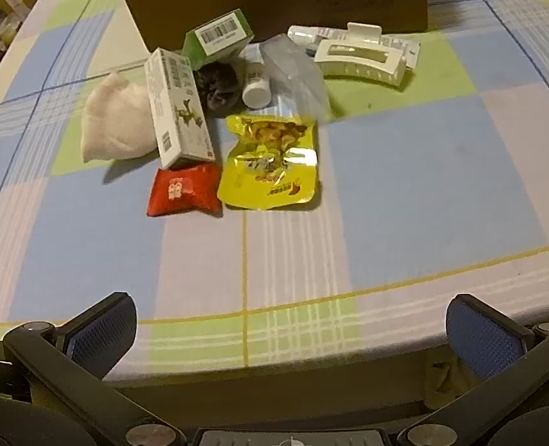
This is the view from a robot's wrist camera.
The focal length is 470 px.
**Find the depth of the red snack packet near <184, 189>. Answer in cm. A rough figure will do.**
39

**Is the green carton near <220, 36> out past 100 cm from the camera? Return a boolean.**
false

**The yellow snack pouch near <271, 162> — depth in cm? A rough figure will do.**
39

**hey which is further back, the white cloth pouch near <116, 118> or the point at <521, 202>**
white cloth pouch near <116, 118>

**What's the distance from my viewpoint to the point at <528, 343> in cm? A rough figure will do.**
9

